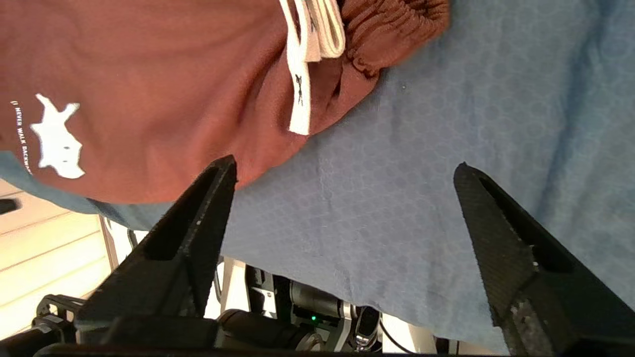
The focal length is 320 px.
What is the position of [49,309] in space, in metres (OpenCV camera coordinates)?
(-0.416, 0.201, 0.488)

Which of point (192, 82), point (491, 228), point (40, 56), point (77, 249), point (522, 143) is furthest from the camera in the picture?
point (77, 249)

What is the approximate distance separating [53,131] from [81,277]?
961 millimetres

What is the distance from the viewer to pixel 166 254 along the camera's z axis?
0.267ft

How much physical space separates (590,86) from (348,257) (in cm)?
15.0

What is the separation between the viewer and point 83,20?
226mm

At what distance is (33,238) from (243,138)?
1.060m

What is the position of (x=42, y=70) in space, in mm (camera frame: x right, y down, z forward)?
(-247, -98, 282)

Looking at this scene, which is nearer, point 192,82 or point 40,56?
point 192,82

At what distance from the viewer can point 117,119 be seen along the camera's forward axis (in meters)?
0.244

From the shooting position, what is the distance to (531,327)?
71 millimetres

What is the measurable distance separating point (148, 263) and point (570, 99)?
6.08 inches

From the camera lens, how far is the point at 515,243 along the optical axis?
0.081 meters

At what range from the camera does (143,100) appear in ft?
0.740

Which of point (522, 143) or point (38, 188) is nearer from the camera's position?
point (522, 143)

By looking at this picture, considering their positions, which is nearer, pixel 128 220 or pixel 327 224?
pixel 327 224

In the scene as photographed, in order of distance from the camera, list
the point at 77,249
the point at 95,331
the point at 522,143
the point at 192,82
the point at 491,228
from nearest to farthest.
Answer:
the point at 95,331 < the point at 491,228 < the point at 522,143 < the point at 192,82 < the point at 77,249

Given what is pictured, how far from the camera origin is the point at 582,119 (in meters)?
0.123

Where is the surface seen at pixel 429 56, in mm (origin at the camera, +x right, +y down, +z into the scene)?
(49, -55, 141)

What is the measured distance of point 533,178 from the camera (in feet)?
0.458

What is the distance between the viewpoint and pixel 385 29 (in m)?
0.131

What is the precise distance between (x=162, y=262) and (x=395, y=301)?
168 millimetres

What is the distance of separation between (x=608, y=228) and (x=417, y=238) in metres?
0.081
